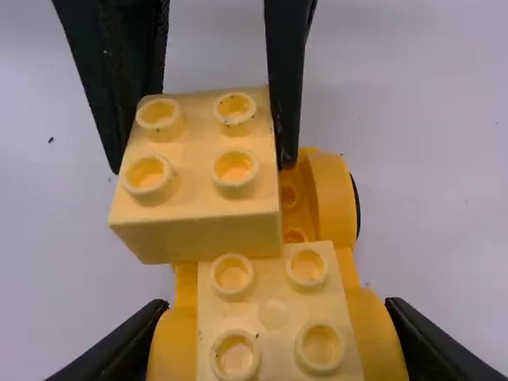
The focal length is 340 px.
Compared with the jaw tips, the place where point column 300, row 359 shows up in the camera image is lower.
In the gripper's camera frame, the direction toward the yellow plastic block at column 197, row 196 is up.
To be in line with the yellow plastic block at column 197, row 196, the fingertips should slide 16 mm left.
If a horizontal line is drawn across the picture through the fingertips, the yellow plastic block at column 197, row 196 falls above it.
